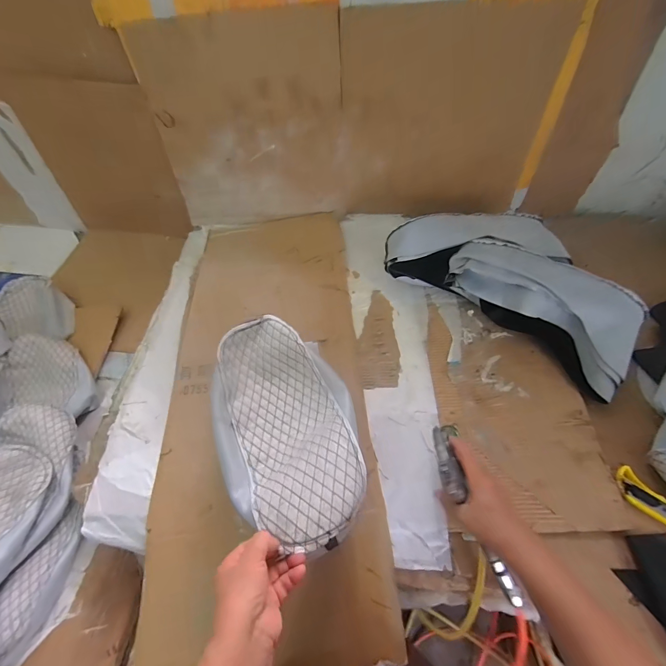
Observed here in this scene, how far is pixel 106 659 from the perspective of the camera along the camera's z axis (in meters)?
0.591

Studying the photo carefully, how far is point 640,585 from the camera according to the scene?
0.481 meters

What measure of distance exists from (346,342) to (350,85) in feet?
1.719

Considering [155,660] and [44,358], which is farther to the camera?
[44,358]

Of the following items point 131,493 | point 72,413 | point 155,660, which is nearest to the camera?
point 155,660

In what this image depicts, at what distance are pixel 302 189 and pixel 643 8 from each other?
0.684 meters

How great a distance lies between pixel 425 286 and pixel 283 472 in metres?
0.516

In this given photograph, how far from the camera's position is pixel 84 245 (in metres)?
1.098

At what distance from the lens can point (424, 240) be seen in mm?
747

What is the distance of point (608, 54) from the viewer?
25.39 inches

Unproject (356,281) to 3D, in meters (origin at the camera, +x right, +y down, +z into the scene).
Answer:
(0.054, -0.120, 0.814)

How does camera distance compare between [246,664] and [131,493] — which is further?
[131,493]

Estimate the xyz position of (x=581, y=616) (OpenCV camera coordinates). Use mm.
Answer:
(240, 274, 342)

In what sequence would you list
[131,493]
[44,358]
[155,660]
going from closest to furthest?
[155,660] → [131,493] → [44,358]

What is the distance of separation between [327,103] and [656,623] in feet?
3.300

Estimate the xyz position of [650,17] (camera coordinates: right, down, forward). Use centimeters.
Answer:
(51.8, -51.4, 57.6)

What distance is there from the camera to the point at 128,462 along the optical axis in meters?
0.631

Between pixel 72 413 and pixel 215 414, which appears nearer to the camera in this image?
pixel 215 414

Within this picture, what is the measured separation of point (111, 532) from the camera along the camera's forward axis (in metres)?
0.582

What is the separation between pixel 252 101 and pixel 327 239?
0.332 m

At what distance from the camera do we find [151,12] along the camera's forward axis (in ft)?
2.212

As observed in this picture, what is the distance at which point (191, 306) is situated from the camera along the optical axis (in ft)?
2.588

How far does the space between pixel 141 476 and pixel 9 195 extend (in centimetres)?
113.8
